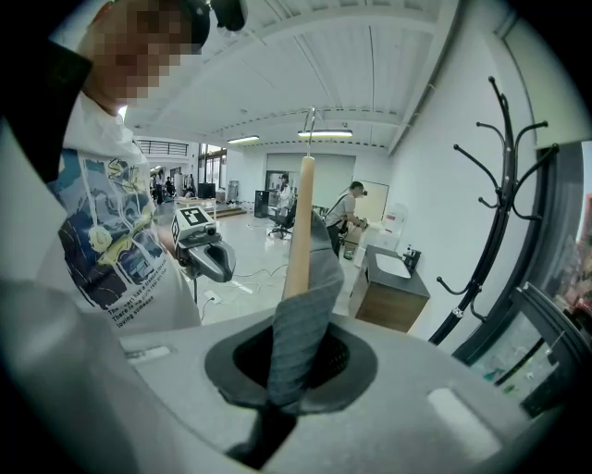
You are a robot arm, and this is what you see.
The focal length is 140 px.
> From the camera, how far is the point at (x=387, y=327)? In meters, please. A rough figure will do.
0.88 meters.
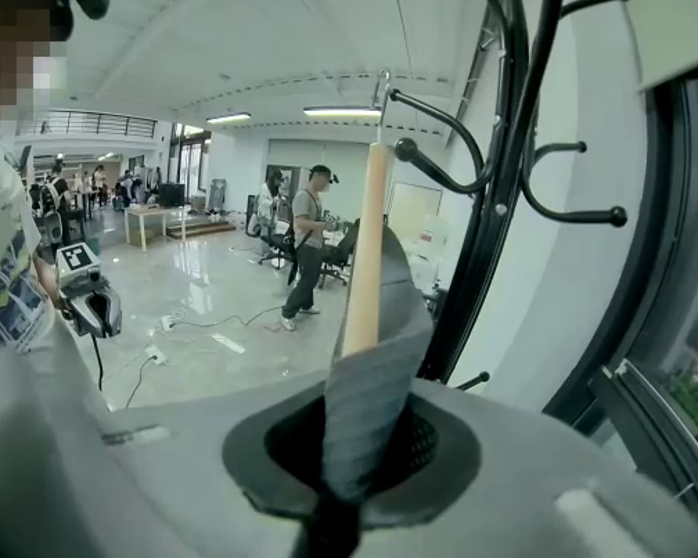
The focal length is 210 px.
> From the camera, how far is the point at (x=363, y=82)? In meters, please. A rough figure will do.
2.08 meters.
